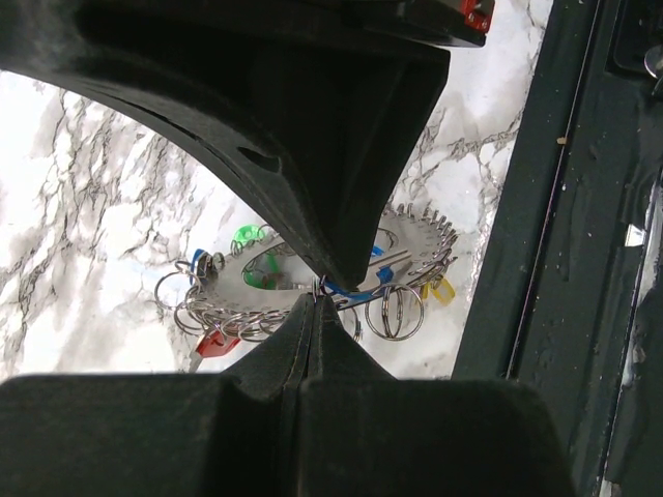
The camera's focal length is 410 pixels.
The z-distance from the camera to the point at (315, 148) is 10 centimetres.
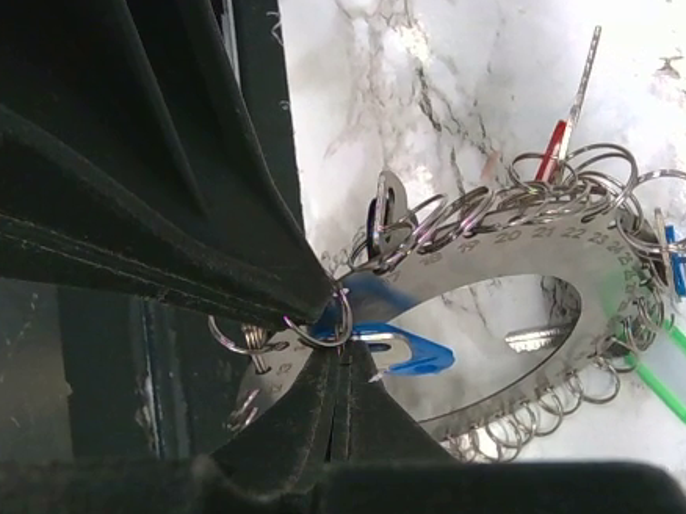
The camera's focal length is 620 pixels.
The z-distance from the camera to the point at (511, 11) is 26 centimetres.
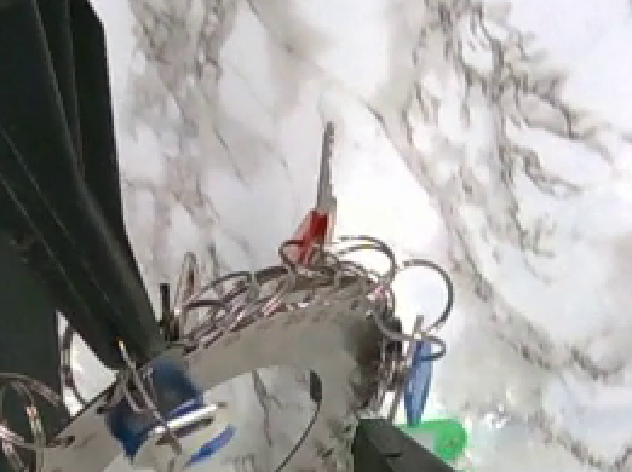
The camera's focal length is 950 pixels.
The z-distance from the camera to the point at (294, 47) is 44 centimetres.
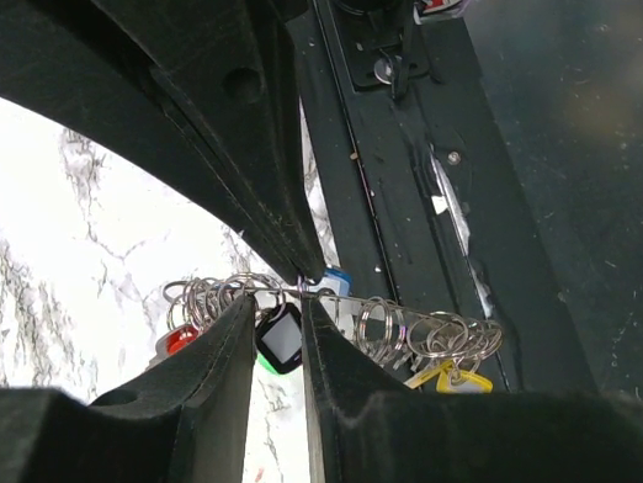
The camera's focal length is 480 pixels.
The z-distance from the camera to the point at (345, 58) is 44 centimetres.
